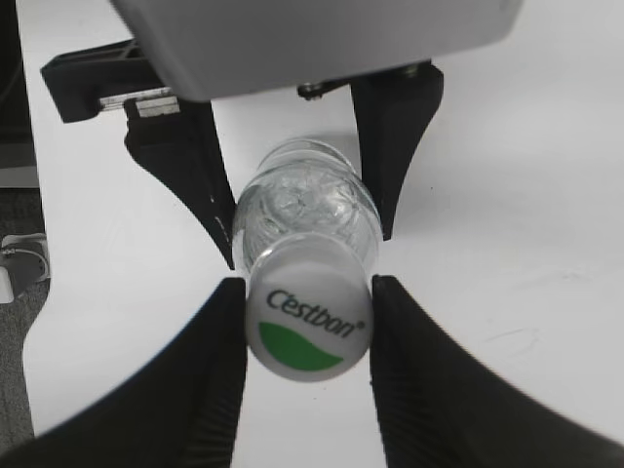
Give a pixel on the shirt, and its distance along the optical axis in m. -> Not in this picture
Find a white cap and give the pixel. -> [307, 323]
